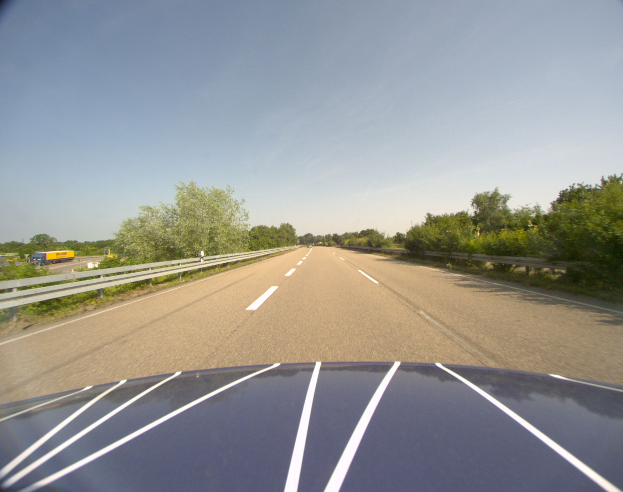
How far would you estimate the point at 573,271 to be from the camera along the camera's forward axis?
6.58 metres

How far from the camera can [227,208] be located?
2371 centimetres

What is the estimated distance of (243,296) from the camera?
7697 mm

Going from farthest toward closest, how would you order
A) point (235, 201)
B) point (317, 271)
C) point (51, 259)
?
point (51, 259)
point (235, 201)
point (317, 271)

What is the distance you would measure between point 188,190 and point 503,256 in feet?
71.4

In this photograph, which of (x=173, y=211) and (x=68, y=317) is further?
(x=173, y=211)

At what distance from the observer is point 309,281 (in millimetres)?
10210

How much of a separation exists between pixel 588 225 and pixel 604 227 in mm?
1878

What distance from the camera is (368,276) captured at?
10.8 metres

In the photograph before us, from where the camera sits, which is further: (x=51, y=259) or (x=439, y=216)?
(x=51, y=259)

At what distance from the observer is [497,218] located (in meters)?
38.7

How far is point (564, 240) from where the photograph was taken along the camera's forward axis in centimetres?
666

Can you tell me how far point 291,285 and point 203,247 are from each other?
11.2 metres

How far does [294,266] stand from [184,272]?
24.5 feet

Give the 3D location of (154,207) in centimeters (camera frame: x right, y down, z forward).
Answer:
(-1260, -307, 1922)

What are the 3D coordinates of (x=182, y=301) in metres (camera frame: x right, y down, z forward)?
(-3.95, 1.73, 7.31)

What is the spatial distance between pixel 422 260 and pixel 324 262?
7.40 m

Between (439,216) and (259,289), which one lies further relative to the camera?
(439,216)

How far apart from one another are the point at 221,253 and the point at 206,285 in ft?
27.3

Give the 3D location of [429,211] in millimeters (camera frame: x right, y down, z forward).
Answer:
(31191, -8988, 60658)

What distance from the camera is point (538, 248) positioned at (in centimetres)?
714

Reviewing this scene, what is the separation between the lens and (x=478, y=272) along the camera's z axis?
34.6 ft

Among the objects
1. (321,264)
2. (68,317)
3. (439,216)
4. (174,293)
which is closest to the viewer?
(68,317)
